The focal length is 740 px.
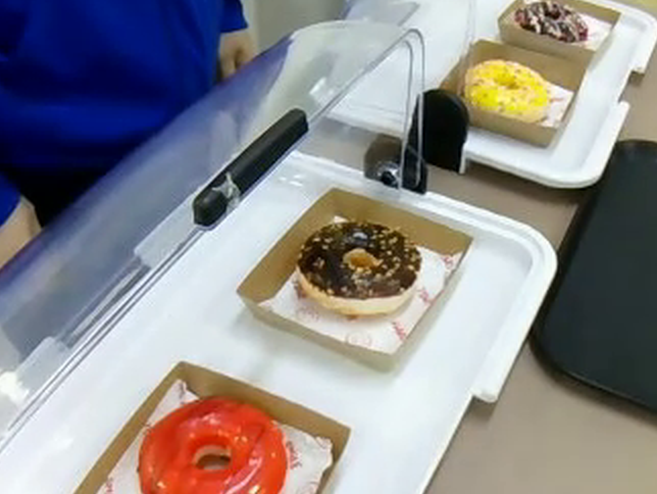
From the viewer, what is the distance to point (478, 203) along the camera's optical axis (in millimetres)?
667

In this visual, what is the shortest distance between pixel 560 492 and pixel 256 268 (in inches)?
10.87

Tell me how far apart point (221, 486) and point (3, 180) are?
41.8 centimetres

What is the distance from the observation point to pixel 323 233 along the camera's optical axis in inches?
23.08

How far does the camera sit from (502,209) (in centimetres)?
66.0

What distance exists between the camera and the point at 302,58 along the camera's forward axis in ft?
1.532

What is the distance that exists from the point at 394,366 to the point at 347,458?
0.076 m

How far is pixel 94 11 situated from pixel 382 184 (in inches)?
11.79

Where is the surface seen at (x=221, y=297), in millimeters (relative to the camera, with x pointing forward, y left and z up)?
(574, 84, -38)

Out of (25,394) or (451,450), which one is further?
(451,450)

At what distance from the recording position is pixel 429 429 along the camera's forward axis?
482mm

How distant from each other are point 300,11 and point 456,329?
36.60 inches

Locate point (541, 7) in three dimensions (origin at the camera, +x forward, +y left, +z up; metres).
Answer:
(0.891, -0.266, 0.313)

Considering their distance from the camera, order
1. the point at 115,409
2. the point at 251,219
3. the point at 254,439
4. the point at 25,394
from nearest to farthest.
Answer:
the point at 25,394 < the point at 254,439 < the point at 115,409 < the point at 251,219

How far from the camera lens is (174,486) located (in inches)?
16.41

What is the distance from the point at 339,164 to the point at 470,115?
14.7cm

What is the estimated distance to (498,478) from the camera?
0.458 meters

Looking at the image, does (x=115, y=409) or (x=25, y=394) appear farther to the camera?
(x=115, y=409)

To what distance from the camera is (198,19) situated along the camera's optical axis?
2.380ft

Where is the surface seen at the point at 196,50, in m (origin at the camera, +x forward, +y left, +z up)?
(0.741, 0.137, 0.204)

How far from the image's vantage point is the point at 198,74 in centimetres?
75.7

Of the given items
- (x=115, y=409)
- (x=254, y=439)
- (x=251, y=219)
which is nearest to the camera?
(x=254, y=439)

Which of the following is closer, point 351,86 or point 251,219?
point 351,86
